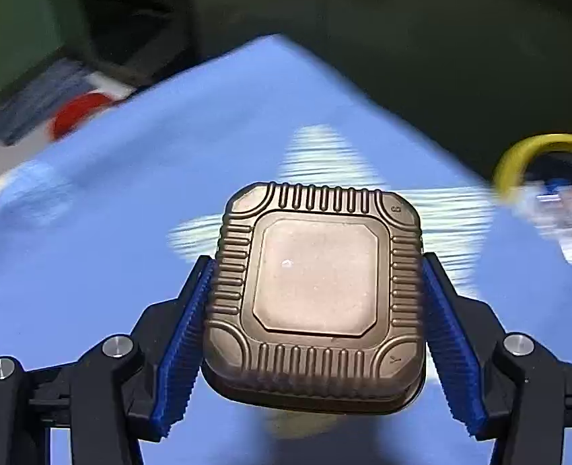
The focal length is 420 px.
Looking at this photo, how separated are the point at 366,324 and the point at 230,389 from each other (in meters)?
0.04

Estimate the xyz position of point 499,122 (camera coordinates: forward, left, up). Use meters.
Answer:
(0.782, -0.459, 0.225)

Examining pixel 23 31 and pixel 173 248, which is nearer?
pixel 173 248

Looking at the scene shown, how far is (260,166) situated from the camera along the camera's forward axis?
306mm

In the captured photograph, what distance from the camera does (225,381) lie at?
9.6 cm

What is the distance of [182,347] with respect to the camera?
86 millimetres

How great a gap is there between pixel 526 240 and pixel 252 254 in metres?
0.24

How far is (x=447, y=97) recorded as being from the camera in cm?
81.4

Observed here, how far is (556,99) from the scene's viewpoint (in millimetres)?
664

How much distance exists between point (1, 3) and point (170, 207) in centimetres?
156.0

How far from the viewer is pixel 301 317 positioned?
0.10 metres

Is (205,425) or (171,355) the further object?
(205,425)

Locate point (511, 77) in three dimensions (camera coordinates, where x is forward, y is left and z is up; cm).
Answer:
(68.6, -44.4, 29.3)

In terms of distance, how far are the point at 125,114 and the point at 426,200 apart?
0.25 m

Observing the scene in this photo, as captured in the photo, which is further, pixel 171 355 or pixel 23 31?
pixel 23 31

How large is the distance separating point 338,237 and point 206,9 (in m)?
1.07

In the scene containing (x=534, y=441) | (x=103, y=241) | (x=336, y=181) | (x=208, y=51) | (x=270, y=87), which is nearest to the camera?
(x=534, y=441)

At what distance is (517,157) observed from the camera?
14.73 inches

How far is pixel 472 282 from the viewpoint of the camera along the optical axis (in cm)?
25.5

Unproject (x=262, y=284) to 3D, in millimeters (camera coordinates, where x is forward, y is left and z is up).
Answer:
(106, 6, -13)

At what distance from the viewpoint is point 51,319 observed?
24.0cm

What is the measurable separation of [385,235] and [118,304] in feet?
0.65

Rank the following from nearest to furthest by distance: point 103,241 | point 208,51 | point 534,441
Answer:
point 534,441, point 103,241, point 208,51
